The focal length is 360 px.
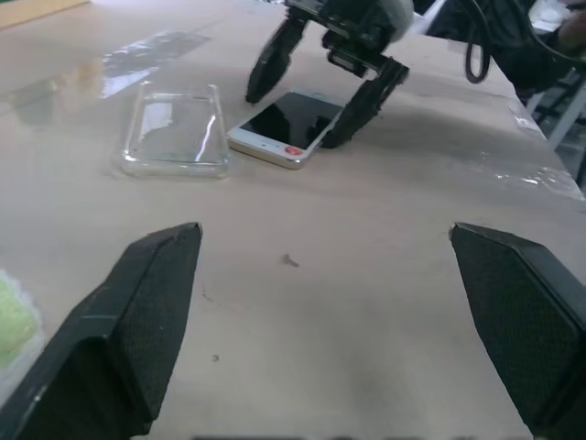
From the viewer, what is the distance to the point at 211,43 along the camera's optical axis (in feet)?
1.25

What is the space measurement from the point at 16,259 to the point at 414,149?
23.5 centimetres

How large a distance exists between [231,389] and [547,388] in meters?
0.09

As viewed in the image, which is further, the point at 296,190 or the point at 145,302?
the point at 296,190

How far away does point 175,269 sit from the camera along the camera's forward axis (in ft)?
0.27

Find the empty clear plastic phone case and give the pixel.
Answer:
(176, 128)

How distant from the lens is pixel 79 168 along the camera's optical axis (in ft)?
0.63

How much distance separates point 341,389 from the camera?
11.8 centimetres

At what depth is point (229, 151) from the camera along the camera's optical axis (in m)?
0.22

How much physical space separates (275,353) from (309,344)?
13 mm

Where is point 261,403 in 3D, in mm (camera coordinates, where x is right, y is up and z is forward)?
(-10, -57, 111)

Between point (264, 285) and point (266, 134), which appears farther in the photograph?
point (266, 134)

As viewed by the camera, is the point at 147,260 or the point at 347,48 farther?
the point at 347,48

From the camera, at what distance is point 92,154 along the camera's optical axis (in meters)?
0.20

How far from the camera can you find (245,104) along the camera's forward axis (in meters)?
0.27

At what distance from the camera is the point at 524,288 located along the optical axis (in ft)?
0.23

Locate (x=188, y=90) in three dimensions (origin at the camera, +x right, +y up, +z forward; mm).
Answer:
(-82, 101, 278)

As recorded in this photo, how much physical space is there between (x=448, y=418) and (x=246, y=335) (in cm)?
7.0
